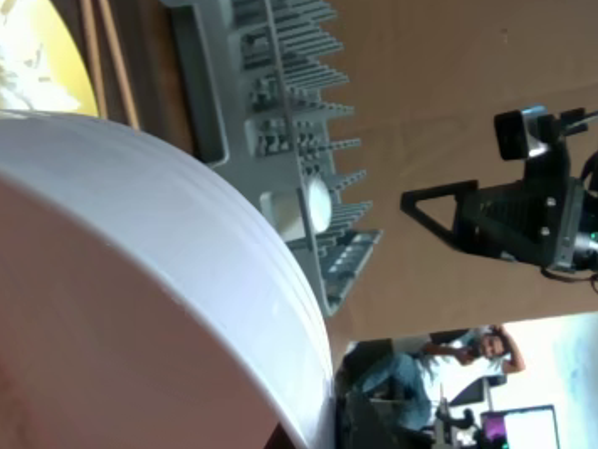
Given the point at (533, 426) and the point at (247, 448), the farther one from the lens is the point at (533, 426).
Given the point at (595, 434) and the point at (177, 248), the farther one from the lens is the point at (595, 434).
Given the point at (153, 340) and the point at (242, 236), the farther one from the lens is the point at (153, 340).
The z-distance from the camera to the point at (556, 120) is 17 inches.
Straight-line distance, the point at (177, 248) to the point at (247, 448): 3 inches.
The segment joining the point at (595, 434) and the point at (153, 340) has a length of 147 inches.
